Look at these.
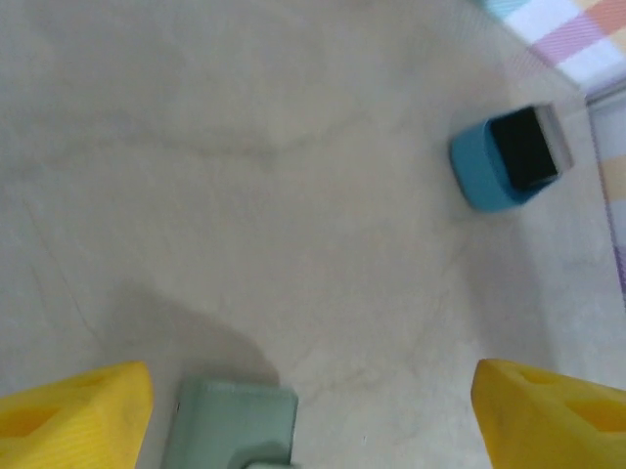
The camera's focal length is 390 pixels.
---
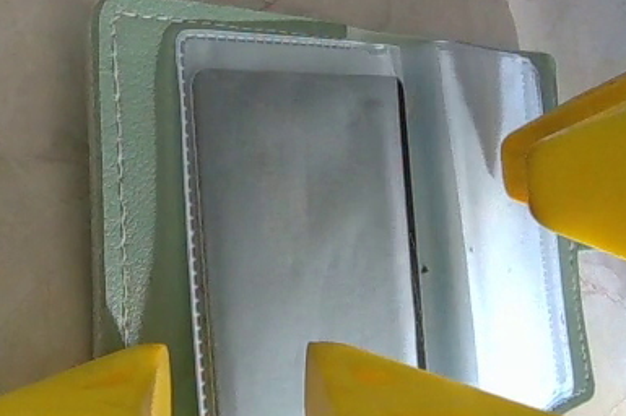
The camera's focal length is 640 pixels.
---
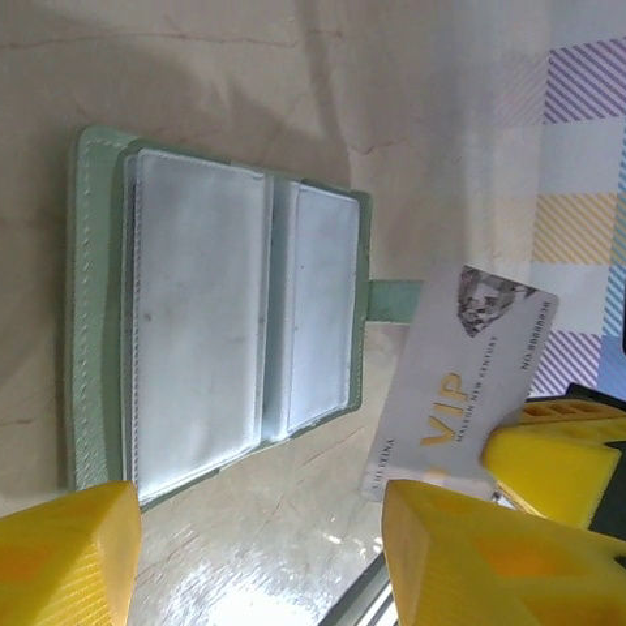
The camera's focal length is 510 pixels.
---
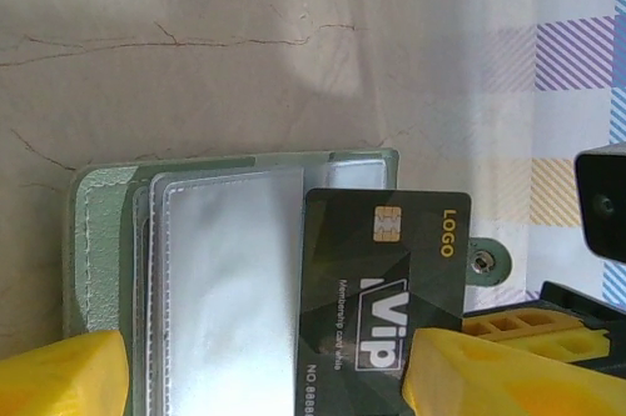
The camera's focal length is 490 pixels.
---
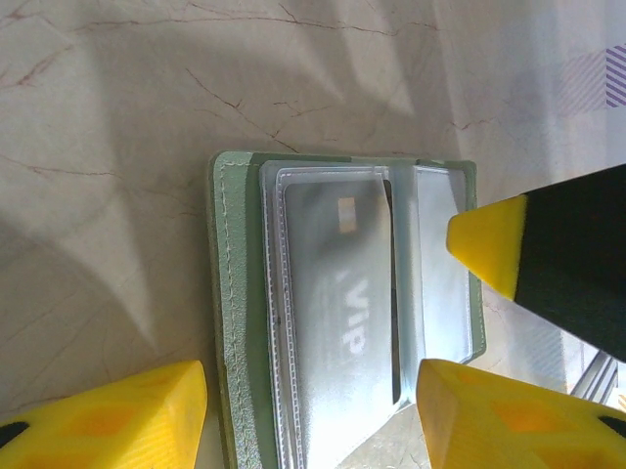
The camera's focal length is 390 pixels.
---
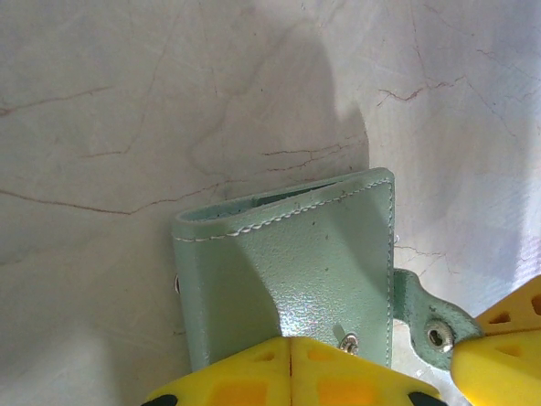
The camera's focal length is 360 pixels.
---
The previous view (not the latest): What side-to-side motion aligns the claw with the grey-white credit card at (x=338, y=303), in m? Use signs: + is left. -0.009
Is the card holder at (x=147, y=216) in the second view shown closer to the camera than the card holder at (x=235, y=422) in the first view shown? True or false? True.
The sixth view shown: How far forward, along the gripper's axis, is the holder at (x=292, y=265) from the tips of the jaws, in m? 0.006
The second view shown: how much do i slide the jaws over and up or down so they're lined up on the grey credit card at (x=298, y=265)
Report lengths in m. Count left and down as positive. [-0.011, -0.003]
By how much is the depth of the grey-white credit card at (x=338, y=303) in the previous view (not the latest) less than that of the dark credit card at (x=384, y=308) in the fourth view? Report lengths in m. 0.030
